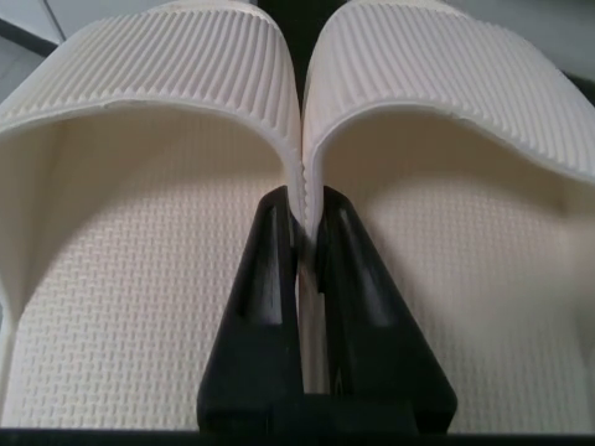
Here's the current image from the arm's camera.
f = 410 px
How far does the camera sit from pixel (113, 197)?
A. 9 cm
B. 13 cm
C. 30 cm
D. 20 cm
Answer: D. 20 cm
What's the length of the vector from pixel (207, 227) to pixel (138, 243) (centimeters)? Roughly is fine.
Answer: 3 cm
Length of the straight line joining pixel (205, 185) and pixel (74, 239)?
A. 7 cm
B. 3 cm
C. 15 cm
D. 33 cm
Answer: A. 7 cm
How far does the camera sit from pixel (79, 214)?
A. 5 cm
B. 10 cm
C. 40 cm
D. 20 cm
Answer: D. 20 cm
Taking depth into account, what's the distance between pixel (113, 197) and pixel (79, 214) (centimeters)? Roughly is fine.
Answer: 2 cm
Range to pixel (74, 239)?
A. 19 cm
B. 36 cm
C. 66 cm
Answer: A. 19 cm
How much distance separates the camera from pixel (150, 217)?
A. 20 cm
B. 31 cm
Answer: A. 20 cm
